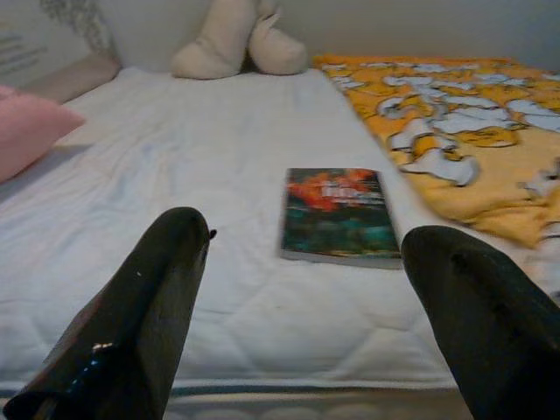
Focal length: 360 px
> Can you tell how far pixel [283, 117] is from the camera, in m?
Roughly 0.82 m.
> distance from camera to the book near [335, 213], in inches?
Looks like 18 in.
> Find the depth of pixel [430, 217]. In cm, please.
45 cm from the camera.
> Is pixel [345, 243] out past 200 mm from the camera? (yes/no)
Yes
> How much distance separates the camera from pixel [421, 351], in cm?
34 cm or so.
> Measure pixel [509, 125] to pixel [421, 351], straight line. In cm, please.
Somewhere around 61 cm.
